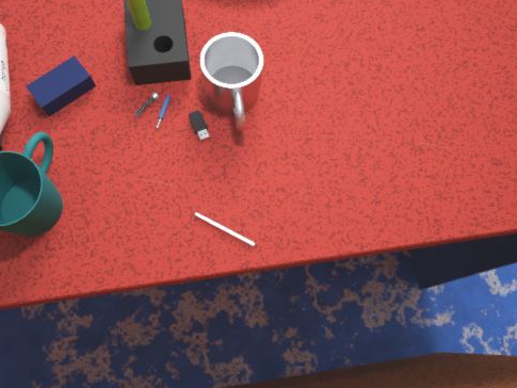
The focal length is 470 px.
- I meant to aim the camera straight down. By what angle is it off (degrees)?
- 18 degrees
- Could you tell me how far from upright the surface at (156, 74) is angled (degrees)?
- 0 degrees
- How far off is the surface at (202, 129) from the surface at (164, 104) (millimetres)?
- 60 millimetres
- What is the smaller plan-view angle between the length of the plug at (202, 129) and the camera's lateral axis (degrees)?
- 66 degrees
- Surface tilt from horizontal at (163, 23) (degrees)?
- 0 degrees
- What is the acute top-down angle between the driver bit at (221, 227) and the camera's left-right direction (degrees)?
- 28 degrees
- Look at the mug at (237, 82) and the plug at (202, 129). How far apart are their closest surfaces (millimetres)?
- 18 millimetres
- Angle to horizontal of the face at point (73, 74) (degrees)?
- 0 degrees
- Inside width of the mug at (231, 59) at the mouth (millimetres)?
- 65 millimetres
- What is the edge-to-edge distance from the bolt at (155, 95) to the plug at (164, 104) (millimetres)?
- 8 millimetres
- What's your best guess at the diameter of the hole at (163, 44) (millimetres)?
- 25 millimetres
